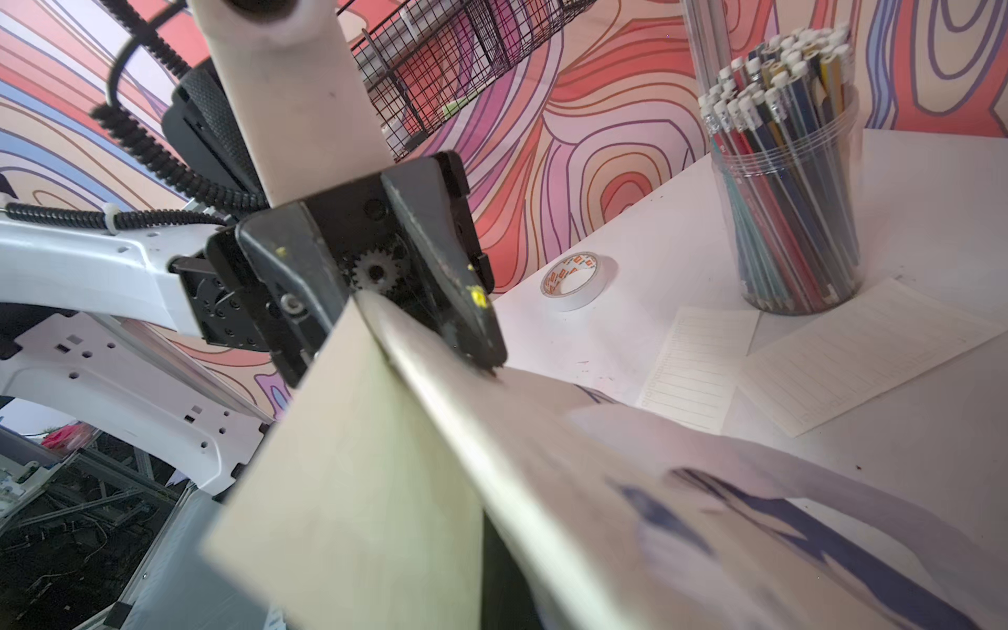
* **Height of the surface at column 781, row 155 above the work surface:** 14.5 centimetres
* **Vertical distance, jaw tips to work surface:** 21.4 centimetres
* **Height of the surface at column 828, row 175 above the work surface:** 11.6 centimetres
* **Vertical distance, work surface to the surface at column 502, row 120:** 21.0 centimetres
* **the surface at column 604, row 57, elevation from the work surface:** 19.4 centimetres
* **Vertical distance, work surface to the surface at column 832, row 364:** 0.0 centimetres
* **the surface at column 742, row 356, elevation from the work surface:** 0.0 centimetres
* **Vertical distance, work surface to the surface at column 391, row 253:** 26.2 centimetres
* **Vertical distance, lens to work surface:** 29.7 centimetres
